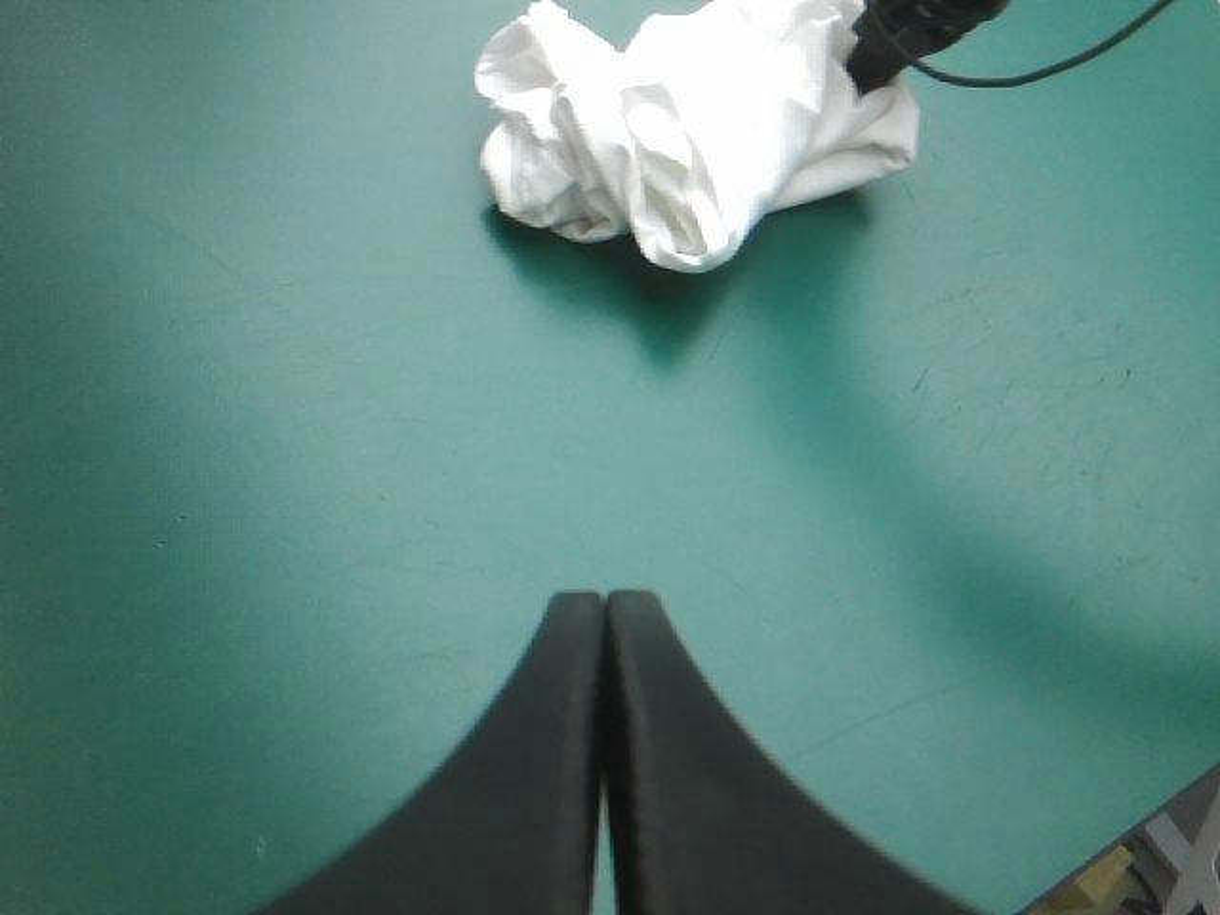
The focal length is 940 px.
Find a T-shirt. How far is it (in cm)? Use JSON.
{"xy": [698, 134], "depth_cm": 44.0}
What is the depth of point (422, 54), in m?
0.587
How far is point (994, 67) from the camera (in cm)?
64.6
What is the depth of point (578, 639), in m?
0.101
